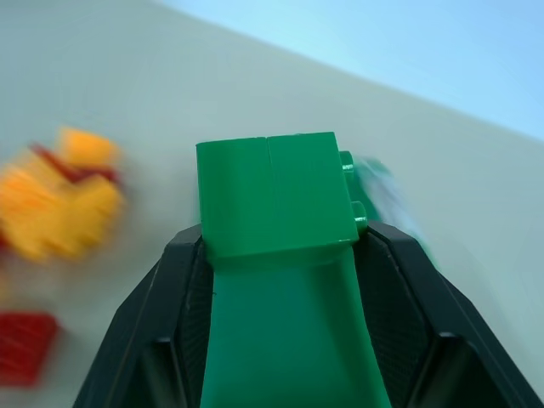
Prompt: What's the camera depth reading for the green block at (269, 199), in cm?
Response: The depth is 8.6 cm.

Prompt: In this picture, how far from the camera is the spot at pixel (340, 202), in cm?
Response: 8.7 cm or so.

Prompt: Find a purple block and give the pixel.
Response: I can't see the purple block here.

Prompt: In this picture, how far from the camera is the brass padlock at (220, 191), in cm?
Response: I don't see a brass padlock.

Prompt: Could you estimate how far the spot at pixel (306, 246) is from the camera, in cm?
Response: The spot at pixel (306, 246) sits about 8.4 cm away.

